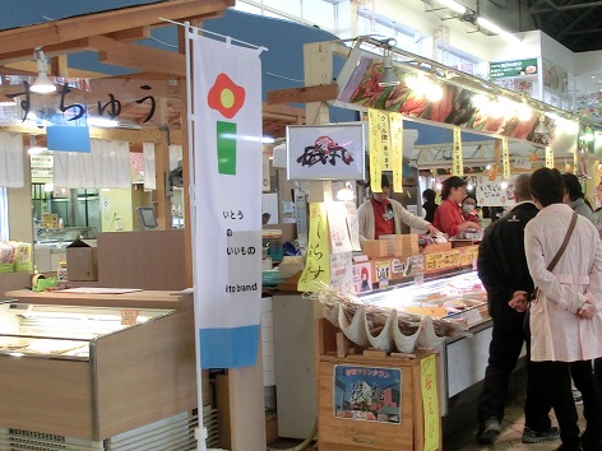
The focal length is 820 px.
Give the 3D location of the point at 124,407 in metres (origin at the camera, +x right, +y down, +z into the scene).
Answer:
(-1.01, 1.04, 4.71)

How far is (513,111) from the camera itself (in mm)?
9805

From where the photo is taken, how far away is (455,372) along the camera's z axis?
214 inches

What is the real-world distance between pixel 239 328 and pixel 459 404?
1.91 metres

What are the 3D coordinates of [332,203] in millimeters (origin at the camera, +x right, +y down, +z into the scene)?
(205, -145, 5272)

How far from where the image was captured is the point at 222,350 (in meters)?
4.82

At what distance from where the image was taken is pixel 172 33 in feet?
30.5

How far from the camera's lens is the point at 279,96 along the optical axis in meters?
6.63

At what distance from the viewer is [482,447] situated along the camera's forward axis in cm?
530

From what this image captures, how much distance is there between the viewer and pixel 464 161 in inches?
653

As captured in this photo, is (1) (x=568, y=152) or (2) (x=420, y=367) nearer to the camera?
(2) (x=420, y=367)

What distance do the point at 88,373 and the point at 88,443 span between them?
412 millimetres

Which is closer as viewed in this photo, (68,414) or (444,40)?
(68,414)

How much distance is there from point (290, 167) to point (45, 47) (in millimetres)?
1703

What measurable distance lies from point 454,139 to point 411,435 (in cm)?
473

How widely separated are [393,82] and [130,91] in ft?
7.60

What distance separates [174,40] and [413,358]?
226 inches

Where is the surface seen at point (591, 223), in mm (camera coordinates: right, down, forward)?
(1769, -12, 4905)

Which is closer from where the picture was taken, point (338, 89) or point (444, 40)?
point (338, 89)

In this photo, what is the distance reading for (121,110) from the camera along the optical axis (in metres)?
7.80

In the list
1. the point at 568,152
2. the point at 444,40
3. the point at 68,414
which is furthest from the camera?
the point at 444,40

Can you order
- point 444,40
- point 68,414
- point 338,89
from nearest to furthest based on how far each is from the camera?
point 68,414 → point 338,89 → point 444,40

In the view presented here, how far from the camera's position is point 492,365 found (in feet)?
17.9
